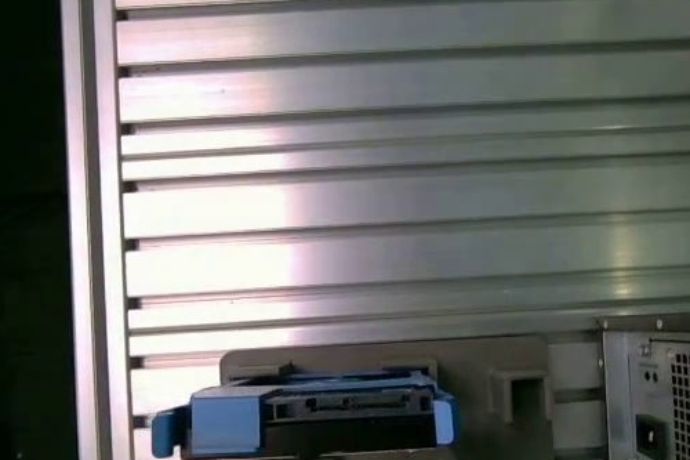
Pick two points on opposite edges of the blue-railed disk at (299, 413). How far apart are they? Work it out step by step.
True size ≈ 11.2 cm
Endpoints: (154, 418), (456, 409)
Apparent size = √((456 − 154)² + (418 − 409)²) = 302 px
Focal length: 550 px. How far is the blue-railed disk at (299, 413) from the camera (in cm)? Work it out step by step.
Depth = focal length × true size ÷ apparent size = 550 × 11.2 ÷ 302 = 20.4 cm
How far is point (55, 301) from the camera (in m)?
1.156
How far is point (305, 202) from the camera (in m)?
0.369
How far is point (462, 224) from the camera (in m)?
0.371
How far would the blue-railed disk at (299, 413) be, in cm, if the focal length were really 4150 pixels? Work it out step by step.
Depth = focal length × true size ÷ apparent size = 4150 × 11.2 ÷ 302 = 153.9 cm
